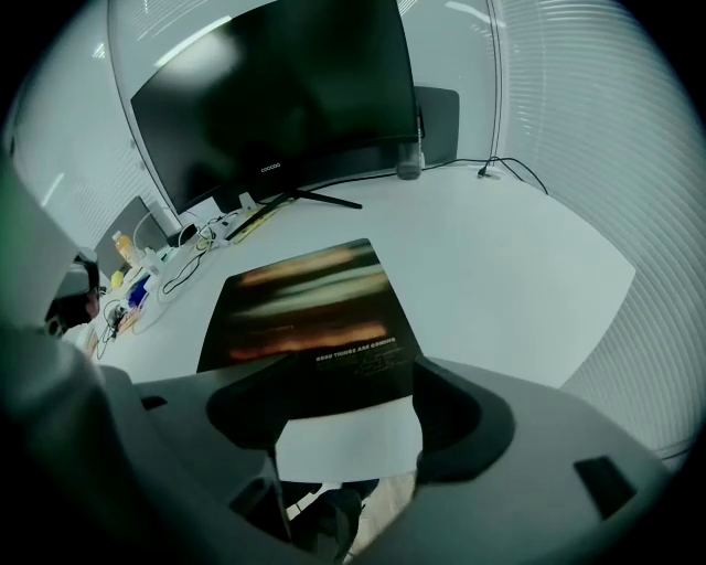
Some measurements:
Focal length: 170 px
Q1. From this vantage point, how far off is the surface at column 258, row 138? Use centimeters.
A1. The surface at column 258, row 138 sits about 23.9 centimeters away.

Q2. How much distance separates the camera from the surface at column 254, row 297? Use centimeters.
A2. Estimated at 19.6 centimeters.

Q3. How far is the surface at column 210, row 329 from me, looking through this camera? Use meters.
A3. I'd say 0.171 meters.

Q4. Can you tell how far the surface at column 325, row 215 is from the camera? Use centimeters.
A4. Maybe 31.7 centimeters.

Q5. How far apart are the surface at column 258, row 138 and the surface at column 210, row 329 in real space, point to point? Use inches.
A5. It comes to 13.6 inches.

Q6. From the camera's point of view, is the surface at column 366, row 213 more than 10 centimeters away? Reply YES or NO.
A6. YES

